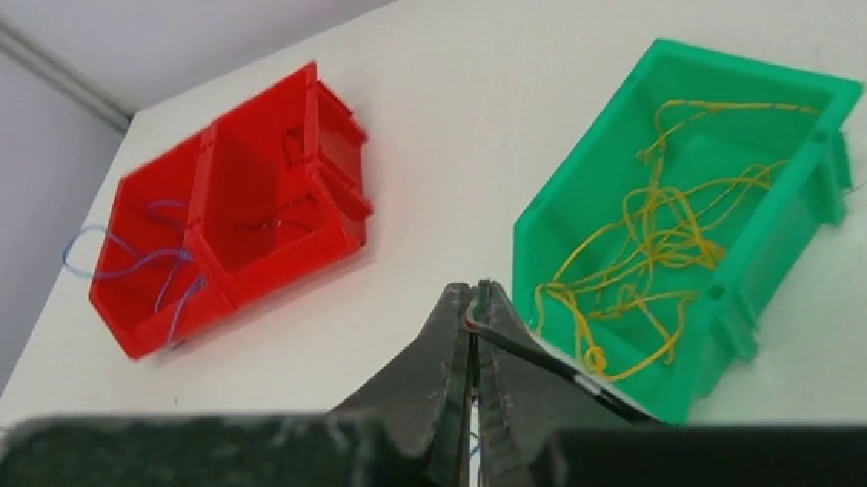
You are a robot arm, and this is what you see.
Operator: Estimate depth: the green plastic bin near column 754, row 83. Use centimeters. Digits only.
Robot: 34.8
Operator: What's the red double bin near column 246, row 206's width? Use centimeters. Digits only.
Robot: 26.9
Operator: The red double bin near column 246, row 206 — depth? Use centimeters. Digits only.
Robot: 58.9
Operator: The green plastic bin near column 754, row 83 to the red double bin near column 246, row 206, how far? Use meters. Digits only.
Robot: 0.431
